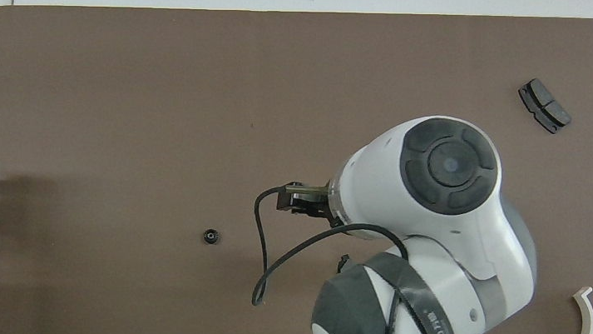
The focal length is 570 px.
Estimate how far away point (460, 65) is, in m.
0.92
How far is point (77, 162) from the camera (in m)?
0.89
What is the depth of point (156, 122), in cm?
89.9
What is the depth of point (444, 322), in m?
0.41
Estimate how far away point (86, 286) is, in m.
0.86
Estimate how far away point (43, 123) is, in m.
0.90
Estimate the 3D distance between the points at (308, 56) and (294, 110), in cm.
9.7
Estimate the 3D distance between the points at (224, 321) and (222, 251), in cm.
10.8
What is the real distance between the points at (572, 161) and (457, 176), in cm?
63.0
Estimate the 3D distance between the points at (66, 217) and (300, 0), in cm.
51.5
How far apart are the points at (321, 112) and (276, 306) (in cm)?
31.4
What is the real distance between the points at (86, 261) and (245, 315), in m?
0.26
